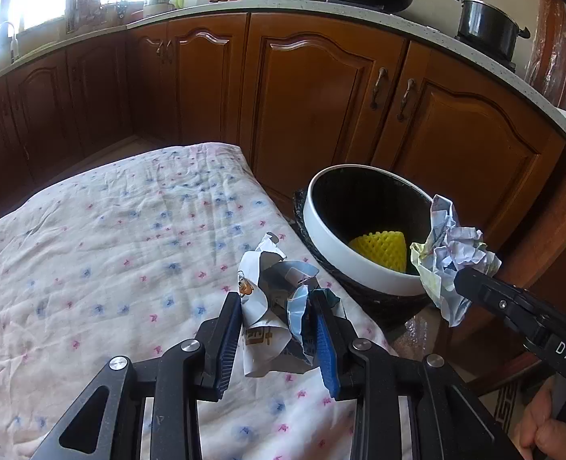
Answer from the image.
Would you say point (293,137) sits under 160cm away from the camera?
Yes.
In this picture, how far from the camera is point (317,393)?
15.1cm.
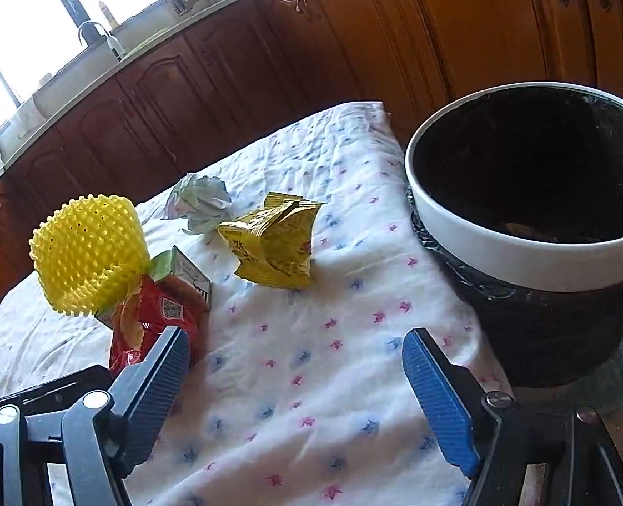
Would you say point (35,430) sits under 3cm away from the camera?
No.
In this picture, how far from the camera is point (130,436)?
6.6cm.
